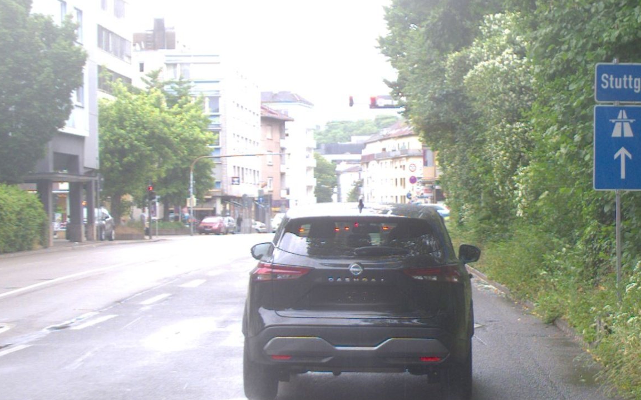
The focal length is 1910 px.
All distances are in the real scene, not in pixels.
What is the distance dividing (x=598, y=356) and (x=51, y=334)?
22.0 feet

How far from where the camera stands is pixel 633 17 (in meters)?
21.7

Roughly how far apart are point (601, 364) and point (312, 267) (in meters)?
5.32

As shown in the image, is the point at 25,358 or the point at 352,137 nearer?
the point at 352,137

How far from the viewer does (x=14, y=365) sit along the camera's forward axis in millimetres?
18330

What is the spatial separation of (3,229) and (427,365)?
4995 centimetres

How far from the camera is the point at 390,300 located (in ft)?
46.1

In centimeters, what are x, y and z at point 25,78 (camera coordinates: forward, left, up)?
(7098, 1095, 449)

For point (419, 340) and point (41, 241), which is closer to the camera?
point (419, 340)

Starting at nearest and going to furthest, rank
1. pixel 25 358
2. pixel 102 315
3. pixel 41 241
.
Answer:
pixel 25 358 → pixel 102 315 → pixel 41 241

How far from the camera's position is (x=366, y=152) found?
1406cm

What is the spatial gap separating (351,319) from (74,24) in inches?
2421

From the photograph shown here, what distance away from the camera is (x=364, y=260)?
14063mm

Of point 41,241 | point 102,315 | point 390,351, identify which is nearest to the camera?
point 390,351

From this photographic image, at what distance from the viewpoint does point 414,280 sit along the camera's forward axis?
14.1 meters

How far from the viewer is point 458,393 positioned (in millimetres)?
14086

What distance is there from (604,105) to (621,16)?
1.22m

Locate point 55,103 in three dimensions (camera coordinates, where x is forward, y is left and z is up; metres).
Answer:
(71.62, 9.93, 3.58)

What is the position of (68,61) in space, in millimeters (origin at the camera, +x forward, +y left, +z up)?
(72143, 9488, 5185)

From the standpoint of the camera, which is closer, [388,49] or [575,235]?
[575,235]

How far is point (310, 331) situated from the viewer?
1411 cm

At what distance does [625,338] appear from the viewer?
63.9 ft

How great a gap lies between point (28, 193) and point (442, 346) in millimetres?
53097
